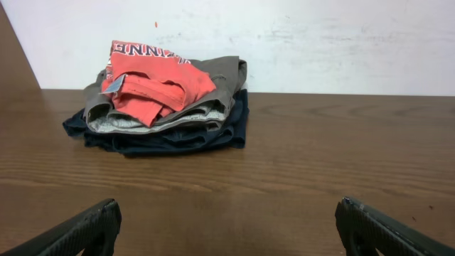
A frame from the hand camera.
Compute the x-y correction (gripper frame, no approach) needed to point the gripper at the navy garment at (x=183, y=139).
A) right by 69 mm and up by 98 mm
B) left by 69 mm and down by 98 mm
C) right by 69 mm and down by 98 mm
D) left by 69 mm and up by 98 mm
B
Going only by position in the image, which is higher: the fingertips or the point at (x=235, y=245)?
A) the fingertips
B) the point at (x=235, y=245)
A
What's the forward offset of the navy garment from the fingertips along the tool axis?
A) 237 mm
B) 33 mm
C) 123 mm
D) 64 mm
A
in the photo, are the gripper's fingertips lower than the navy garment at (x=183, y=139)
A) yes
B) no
A
